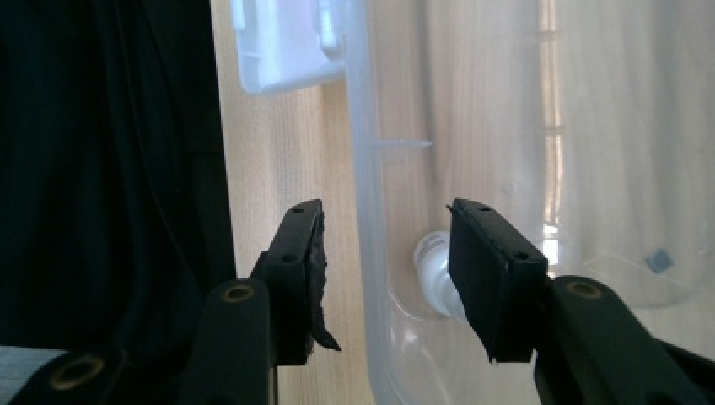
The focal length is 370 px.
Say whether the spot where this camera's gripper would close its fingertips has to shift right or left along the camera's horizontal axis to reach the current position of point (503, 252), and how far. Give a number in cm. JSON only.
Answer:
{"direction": "right", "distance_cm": 2.1}

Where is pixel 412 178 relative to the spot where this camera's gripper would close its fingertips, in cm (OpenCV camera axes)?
(2.2, -2.0, 9.2)

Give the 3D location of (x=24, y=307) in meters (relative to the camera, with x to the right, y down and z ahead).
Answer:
(-0.181, 0.057, 0.198)

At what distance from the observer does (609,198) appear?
0.649ft

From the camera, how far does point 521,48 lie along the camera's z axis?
0.194 m

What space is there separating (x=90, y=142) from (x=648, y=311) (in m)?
0.318

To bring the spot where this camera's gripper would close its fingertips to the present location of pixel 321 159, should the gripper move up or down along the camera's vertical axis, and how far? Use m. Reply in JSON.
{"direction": "up", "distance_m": 0.031}

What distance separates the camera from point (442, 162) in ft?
0.664

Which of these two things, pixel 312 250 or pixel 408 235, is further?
pixel 408 235

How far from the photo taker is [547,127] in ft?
0.646

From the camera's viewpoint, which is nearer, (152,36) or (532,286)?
(532,286)

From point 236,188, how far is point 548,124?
0.579 ft

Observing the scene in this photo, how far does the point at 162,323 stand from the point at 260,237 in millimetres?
115

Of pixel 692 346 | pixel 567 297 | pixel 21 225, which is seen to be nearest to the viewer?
pixel 567 297

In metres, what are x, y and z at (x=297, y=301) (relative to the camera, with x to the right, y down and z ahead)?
(-0.012, 0.020, 0.073)

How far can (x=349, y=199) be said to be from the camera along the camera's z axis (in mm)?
207

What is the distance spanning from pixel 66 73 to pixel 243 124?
8.8 cm

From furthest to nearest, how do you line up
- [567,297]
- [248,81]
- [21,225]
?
[21,225] > [248,81] > [567,297]

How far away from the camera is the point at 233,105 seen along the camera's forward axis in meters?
0.208

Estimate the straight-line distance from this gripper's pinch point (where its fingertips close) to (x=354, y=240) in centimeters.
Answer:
9.8

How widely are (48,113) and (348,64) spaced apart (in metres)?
0.165

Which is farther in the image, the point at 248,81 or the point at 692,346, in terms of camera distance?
the point at 692,346

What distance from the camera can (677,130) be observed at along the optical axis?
193 mm

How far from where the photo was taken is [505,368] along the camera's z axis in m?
0.210

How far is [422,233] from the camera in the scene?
8.12 inches

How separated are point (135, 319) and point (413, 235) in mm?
194

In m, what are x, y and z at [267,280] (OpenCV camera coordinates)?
(-0.018, 0.016, 0.073)
